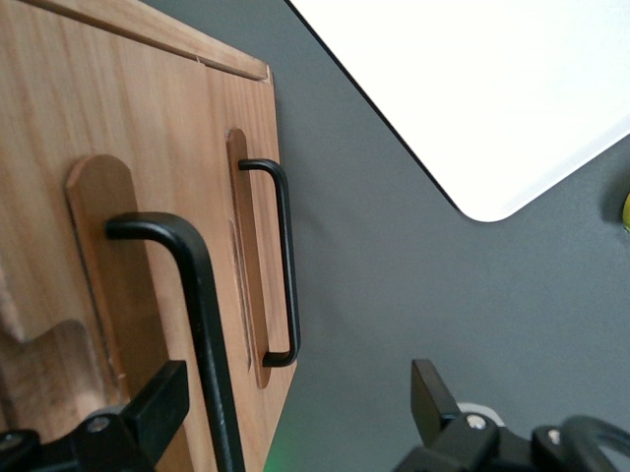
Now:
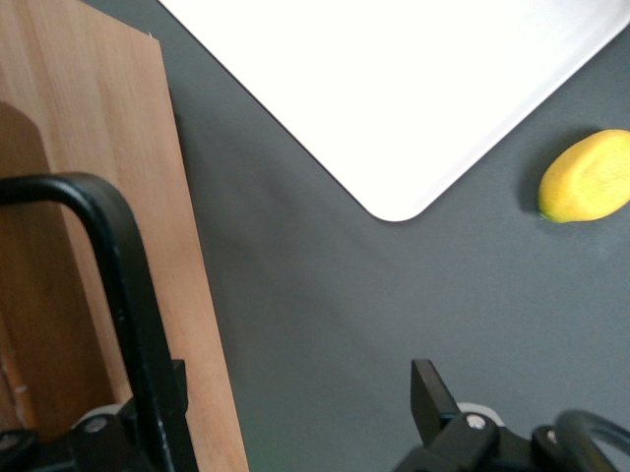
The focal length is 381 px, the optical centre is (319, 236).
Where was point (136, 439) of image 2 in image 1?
on the gripper
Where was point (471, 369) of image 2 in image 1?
[529, 358]
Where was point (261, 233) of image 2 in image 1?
[350, 221]
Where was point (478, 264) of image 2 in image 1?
[553, 265]
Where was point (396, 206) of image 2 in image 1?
[486, 207]
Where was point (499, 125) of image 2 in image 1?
[598, 140]
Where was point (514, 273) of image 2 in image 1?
[585, 277]
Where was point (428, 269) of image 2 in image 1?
[505, 267]
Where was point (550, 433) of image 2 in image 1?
on the gripper
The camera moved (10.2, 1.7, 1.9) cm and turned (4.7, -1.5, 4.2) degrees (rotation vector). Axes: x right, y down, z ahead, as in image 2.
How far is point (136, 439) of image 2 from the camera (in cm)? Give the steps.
Same point in image 1: it moves with the camera, so can't triangulate
Estimated depth ~ 10.6 cm
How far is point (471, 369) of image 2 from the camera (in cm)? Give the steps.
Same point in image 1: (529, 358)
Lens distortion: small
Without the rotation = (529, 358) rotated by (-4.7, 1.5, -4.2) degrees = (559, 379)
Parallax in x = 559 - 471 = 88 px
Pixels from centre = 559 - 319 = 240 px
Depth = (focal length * move right - pixels from centre * move ahead) / parallax = (381 * 10.2 - 240 * 1.9) / 88 = (3886.2 - 456) / 88 = 3430.2 / 88 = 39.0 cm
